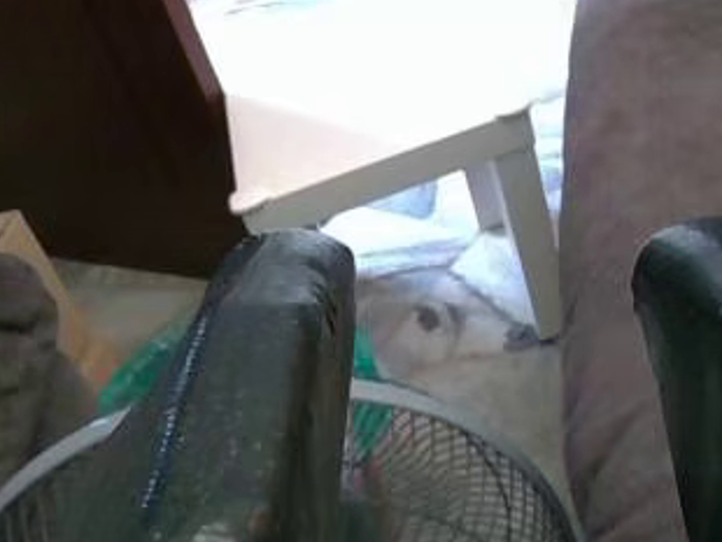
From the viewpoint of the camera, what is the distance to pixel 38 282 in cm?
67.5

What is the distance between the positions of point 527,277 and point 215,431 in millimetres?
1104

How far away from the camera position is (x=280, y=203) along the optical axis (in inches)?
40.18

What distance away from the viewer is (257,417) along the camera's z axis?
6.5 centimetres

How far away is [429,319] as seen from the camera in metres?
1.30

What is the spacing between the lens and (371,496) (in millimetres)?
547

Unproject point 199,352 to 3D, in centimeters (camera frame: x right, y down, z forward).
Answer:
(-1.2, 0.6, 7.3)

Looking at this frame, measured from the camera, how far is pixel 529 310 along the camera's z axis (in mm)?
1266

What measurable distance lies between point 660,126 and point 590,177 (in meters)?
0.05

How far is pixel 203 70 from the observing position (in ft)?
4.08

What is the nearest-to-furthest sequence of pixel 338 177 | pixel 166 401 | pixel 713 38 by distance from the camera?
pixel 166 401 → pixel 713 38 → pixel 338 177

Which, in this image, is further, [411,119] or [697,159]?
[411,119]

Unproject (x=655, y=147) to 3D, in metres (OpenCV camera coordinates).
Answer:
(0.163, -0.069, 0.508)

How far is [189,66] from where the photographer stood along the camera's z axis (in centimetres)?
122.2

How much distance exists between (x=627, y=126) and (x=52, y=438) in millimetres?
419

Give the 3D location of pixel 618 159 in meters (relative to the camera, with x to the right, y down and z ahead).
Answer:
(0.146, -0.064, 0.521)

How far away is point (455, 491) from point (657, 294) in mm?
441

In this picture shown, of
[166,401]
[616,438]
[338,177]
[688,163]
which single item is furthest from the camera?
[338,177]

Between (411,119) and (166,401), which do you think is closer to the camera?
(166,401)

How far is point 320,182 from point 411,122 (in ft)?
0.42

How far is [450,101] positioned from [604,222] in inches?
23.54

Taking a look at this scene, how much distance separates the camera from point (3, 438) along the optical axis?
59.1 cm

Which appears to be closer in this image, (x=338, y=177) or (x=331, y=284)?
(x=331, y=284)
